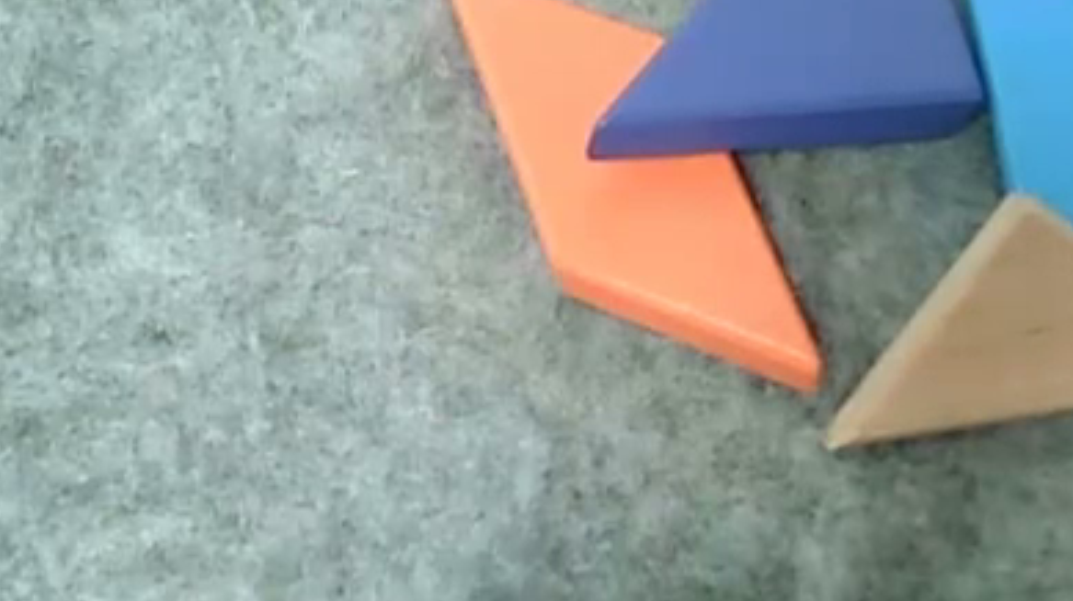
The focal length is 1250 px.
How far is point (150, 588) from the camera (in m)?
0.15
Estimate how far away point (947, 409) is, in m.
0.14
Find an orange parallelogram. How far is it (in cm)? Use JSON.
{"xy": [652, 241], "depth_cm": 14.3}
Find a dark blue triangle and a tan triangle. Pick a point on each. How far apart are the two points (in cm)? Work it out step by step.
Dark blue triangle: at (823, 42), depth: about 14.3 cm
Tan triangle: at (1038, 323), depth: about 13.2 cm
Difference across the image: about 3.9 cm
Depth difference = 14.3 - 13.2 = 1.1 cm
Distance = sqrt(difference across the image^2 + depth difference^2) = sqrt(3.9^2 + 1.1^2) = 4.1 cm
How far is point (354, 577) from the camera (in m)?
0.14
